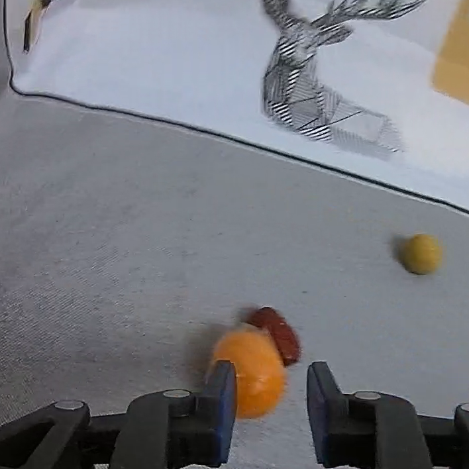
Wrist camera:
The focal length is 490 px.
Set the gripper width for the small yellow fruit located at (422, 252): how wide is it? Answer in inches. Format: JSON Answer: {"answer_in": 1.1}
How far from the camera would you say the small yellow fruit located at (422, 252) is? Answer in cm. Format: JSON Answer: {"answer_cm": 31.3}
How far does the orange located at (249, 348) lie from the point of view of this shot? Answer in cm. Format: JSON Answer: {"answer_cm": 21.9}
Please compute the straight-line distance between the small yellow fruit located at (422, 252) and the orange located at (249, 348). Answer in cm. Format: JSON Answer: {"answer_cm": 14.9}
